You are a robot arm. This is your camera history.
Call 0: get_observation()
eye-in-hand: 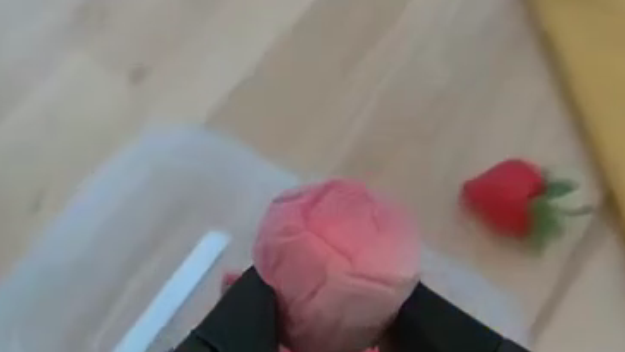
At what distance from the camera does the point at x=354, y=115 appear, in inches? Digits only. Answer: 11.5
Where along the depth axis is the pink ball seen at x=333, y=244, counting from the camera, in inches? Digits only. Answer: 3.4
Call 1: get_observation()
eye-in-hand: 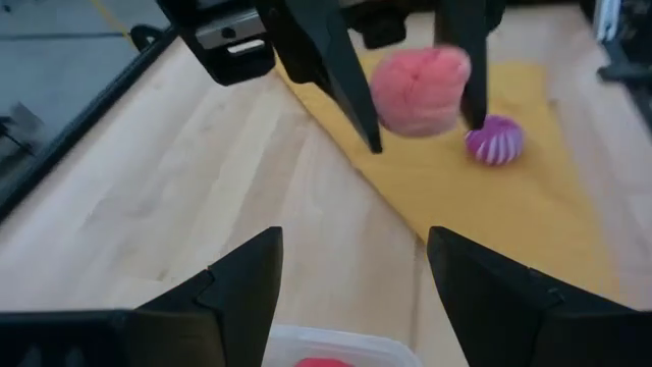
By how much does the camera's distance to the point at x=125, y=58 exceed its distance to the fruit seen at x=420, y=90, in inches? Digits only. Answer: 92.5
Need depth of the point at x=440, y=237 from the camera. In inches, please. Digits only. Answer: 3.9
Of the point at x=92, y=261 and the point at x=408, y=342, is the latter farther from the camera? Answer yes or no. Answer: no
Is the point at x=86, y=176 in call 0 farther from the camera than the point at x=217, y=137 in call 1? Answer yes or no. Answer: no
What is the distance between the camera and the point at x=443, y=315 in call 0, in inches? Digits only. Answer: 3.3
